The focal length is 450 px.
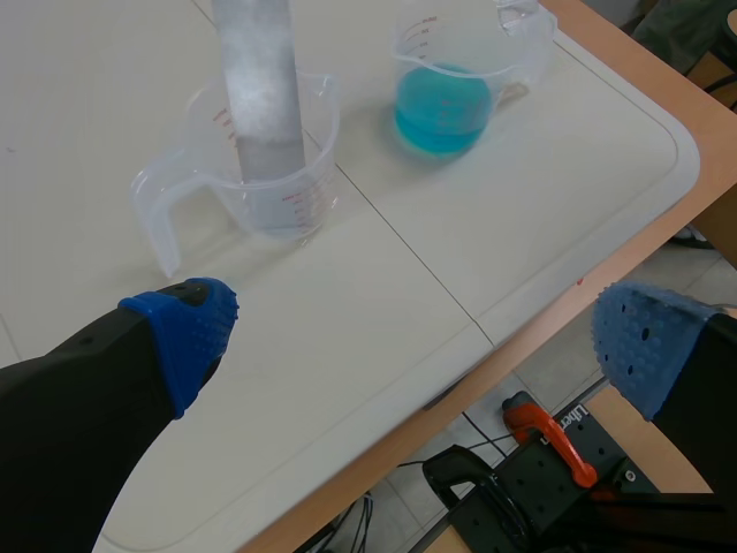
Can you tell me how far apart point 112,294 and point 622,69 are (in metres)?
0.799

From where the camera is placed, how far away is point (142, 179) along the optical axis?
0.850 feet

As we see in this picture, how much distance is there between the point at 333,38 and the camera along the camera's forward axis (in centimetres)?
42.6

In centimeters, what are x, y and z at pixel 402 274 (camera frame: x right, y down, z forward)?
(2.2, -0.8, 32.7)

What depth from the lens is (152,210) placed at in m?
0.267

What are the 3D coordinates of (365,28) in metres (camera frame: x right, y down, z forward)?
(-0.006, -0.248, 0.434)

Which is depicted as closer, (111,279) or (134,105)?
(111,279)

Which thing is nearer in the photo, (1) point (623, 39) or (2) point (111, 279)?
(2) point (111, 279)

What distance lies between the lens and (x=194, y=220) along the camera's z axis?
0.339m

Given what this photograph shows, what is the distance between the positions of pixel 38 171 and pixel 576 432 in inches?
21.96

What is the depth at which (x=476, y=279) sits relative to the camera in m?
0.327

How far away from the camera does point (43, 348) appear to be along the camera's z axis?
29.4 centimetres

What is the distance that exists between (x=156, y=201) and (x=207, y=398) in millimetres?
125

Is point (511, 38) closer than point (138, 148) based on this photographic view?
Yes

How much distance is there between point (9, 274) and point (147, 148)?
0.137 metres

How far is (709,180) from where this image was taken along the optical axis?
25.06 inches

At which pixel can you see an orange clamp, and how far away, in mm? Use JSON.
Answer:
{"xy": [547, 427], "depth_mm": 471}

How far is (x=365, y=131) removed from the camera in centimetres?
38.0

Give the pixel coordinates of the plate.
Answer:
[263,93]
